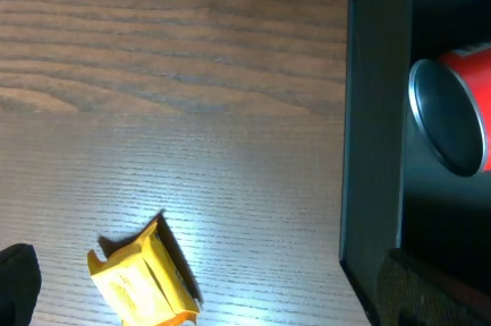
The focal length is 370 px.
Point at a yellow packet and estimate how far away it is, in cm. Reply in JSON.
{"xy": [137, 277], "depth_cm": 24.3}
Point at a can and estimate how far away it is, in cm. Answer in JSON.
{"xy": [488, 91], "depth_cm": 16.8}
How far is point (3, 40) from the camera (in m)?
0.261
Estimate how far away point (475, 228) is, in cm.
23.9
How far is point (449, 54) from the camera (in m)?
0.186
